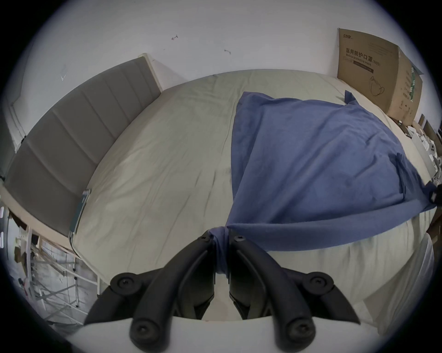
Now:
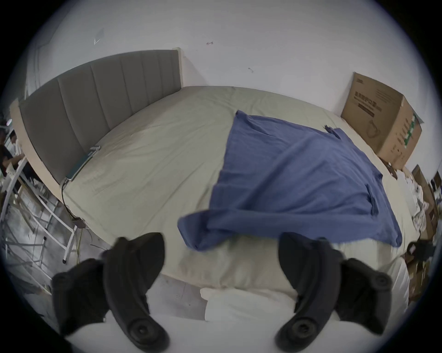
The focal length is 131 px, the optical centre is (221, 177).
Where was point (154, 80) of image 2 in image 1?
[127, 96]
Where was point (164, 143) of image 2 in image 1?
[146, 172]
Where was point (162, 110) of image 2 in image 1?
[142, 126]
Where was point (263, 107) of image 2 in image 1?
[252, 89]
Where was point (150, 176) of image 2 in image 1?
[138, 222]
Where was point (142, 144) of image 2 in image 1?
[125, 179]
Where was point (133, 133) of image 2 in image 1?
[117, 165]
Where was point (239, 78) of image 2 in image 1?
[218, 64]
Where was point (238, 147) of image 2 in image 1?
[232, 155]
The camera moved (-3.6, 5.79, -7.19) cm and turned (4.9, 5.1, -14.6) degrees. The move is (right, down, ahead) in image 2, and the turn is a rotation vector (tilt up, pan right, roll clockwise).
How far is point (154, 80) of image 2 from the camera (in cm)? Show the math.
Same point in image 1: (127, 96)
Lens distortion: too large to triangulate
Depth by eye ≈ 58.6 cm
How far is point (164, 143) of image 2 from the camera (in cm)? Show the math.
Same point in image 1: (146, 172)
Lens distortion: too large to triangulate
Depth by eye ≈ 32.9 cm
